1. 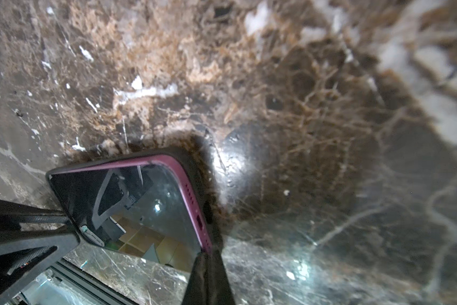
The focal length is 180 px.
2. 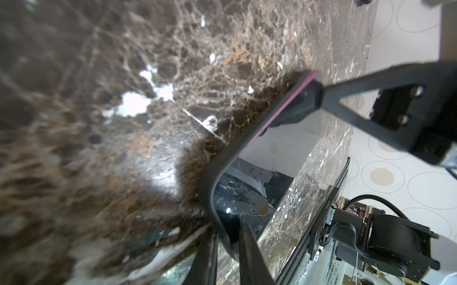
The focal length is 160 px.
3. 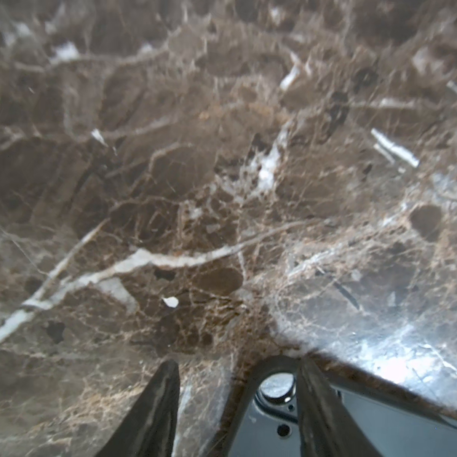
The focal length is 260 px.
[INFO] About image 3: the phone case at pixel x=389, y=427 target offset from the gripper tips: 7.1cm to the right, 4.1cm down, 0.4cm forward
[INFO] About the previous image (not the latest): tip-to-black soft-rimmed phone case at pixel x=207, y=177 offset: 0.8cm to the left, 3.7cm up, 0.3cm forward
